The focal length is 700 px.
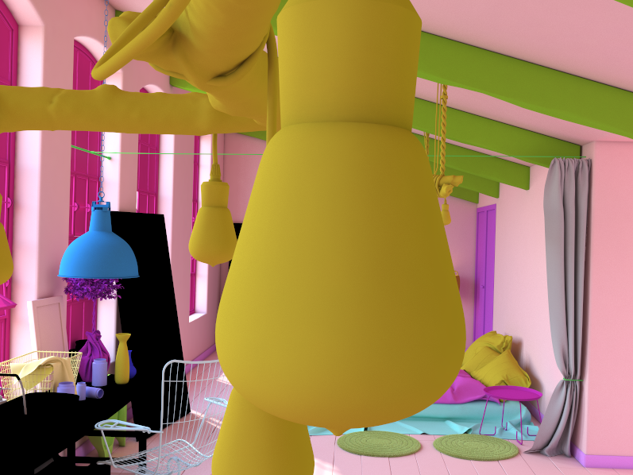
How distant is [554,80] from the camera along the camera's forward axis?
181 inches

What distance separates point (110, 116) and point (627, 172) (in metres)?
5.85

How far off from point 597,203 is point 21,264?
15.9 ft

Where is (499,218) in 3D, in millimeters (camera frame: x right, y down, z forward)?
(2703, -275, 10295)

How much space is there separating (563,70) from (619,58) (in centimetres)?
54

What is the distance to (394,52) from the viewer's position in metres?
0.27

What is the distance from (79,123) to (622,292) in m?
5.90

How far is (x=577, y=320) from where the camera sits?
631 centimetres

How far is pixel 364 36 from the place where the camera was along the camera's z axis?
0.26 metres

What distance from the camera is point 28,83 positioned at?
534cm

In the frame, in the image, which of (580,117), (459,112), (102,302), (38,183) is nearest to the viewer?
(580,117)

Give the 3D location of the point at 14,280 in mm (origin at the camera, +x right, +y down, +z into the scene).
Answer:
(-2257, 324, 5346)

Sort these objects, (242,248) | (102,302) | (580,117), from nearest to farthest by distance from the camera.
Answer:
1. (242,248)
2. (580,117)
3. (102,302)

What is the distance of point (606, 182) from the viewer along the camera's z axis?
6.25 meters

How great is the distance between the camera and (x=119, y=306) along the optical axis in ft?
22.4

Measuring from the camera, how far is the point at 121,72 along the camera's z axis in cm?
711

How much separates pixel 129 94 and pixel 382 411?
3.99 ft

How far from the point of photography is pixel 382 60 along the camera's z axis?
0.26 m

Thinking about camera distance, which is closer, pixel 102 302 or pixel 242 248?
pixel 242 248

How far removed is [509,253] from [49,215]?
246 inches

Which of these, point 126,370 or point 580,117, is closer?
point 580,117

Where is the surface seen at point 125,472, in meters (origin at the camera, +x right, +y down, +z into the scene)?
(-1.59, 1.95, 5.91)

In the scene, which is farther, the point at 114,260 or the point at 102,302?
the point at 102,302
